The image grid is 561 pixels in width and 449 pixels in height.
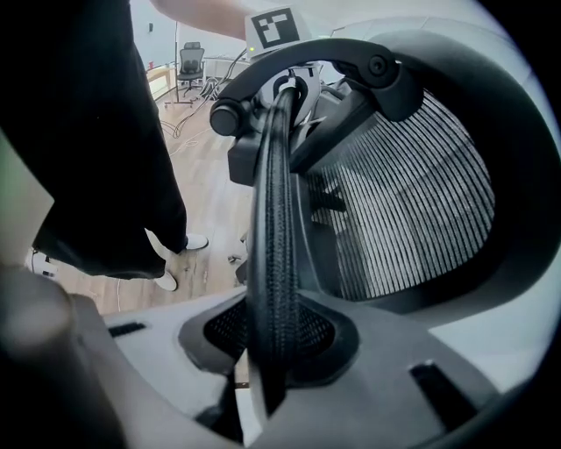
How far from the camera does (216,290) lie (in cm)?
85.2
